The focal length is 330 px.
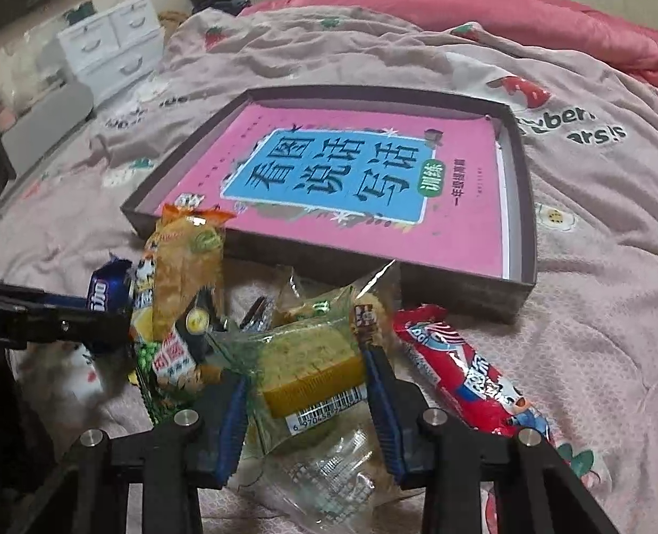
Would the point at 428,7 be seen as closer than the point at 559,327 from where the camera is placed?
No

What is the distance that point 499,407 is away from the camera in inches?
4.63

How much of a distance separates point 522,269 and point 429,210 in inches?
3.17

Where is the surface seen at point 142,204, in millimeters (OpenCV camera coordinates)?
(-166, -57, 254)

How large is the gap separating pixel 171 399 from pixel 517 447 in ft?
0.448

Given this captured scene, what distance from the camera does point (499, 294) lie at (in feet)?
0.504

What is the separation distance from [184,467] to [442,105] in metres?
0.353

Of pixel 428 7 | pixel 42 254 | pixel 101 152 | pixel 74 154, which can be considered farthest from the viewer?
pixel 428 7

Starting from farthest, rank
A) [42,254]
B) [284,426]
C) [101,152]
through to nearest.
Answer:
[101,152] > [42,254] > [284,426]

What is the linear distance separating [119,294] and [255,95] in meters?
0.302

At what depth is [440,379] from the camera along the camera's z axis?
0.138m

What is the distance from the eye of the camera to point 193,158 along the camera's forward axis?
0.303 meters

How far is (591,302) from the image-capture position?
0.147 m

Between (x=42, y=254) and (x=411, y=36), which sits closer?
(x=42, y=254)

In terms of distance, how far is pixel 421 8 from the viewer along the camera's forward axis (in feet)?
1.644

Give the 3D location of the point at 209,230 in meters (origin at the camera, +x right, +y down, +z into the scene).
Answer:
(-0.067, -0.021, 0.174)

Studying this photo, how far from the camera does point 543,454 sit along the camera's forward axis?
59 mm

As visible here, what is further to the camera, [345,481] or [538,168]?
[538,168]

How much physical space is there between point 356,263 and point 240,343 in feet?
0.273

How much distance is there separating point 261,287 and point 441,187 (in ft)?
0.503

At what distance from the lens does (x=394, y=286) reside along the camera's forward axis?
158mm

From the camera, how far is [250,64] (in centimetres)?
44.2

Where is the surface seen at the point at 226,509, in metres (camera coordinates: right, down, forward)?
(-0.048, 0.117, 0.119)
